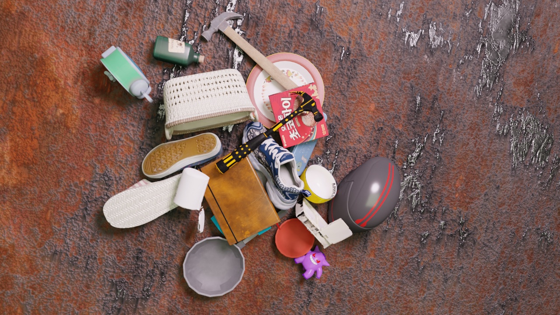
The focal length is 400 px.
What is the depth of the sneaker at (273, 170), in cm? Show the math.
Edge pixels: (250, 122), (294, 205)
True size across the view ≈ 26.1 cm
Apparent size = √((294 − 250)² + (205 − 122)²) = 94 px
Distance from the camera = focal length × true size ÷ apparent size = 400 × 26.1 ÷ 94 = 111.1 cm
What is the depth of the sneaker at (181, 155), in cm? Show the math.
Edge pixels: (141, 168), (220, 140)
True size across the view ≈ 23.3 cm
Apparent size = √((220 − 141)² + (168 − 140)²) = 84 px
Distance from the camera = focal length × true size ÷ apparent size = 400 × 23.3 ÷ 84 = 111.0 cm
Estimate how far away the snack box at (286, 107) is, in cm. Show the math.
Edge pixels: (291, 89), (306, 142)
True size across the view ≈ 15.5 cm
Apparent size = √((306 − 291)² + (142 − 89)²) = 55 px
Distance from the camera = focal length × true size ÷ apparent size = 400 × 15.5 ÷ 55 = 112.7 cm
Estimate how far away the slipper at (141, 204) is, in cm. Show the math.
Edge pixels: (103, 213), (176, 192)
True size across the view ≈ 21.2 cm
Apparent size = √((176 − 103)² + (213 − 192)²) = 76 px
Distance from the camera = focal length × true size ÷ apparent size = 400 × 21.2 ÷ 76 = 111.6 cm
